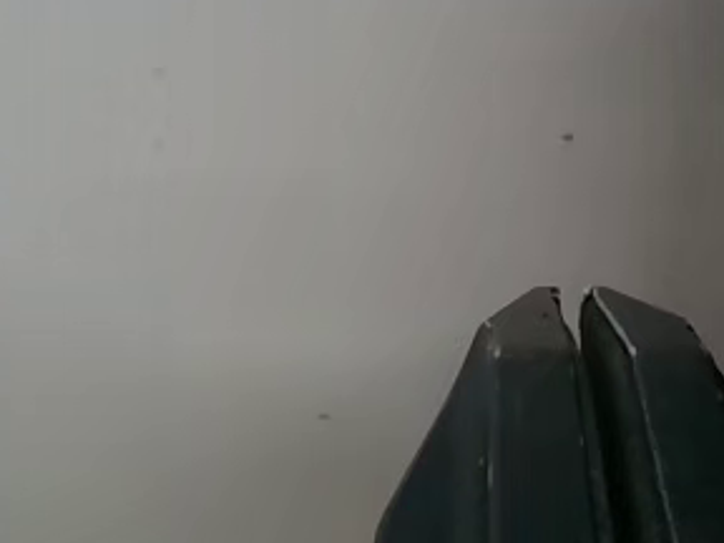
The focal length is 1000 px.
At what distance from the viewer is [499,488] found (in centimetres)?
6.4

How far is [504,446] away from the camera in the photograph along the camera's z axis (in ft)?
0.221

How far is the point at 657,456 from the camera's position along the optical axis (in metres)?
0.066

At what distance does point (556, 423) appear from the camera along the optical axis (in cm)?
6.9

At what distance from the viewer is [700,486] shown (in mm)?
64

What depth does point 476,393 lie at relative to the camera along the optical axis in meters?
0.074

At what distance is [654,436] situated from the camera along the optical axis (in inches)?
2.64

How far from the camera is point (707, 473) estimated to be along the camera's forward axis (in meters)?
0.065
